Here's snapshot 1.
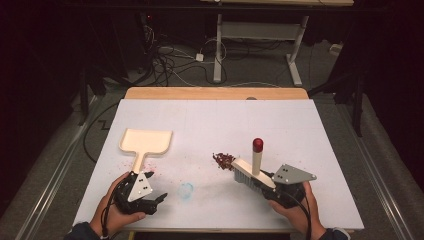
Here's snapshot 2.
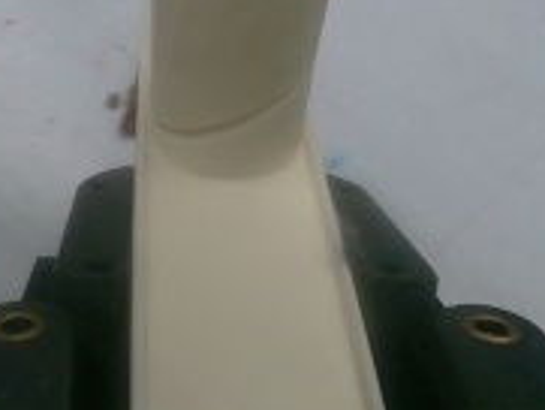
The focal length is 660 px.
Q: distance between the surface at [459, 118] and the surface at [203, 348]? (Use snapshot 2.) Around 20.9 centimetres, point to point.
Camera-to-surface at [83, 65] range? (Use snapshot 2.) About 24.0 centimetres.
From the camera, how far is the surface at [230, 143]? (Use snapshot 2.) Somewhere near 9.5 centimetres.
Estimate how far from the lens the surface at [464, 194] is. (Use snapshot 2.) Close to 23.9 centimetres.
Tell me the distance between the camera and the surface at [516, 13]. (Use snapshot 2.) That's 32.5 centimetres.
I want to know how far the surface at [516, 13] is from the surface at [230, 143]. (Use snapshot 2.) About 26.9 centimetres, straight-line.
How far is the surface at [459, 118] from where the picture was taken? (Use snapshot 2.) Around 26.6 centimetres.
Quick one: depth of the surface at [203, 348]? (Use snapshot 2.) Depth: 7.8 centimetres.
